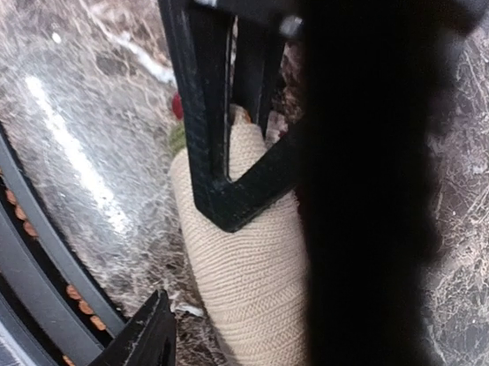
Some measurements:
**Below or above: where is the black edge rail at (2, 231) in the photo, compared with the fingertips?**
Above

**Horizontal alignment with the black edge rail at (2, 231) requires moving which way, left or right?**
Left

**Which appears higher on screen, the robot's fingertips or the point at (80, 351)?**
The robot's fingertips

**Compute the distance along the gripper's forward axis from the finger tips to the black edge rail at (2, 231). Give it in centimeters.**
Approximately 2.4 centimeters

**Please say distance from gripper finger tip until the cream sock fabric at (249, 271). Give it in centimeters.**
Approximately 0.9 centimeters

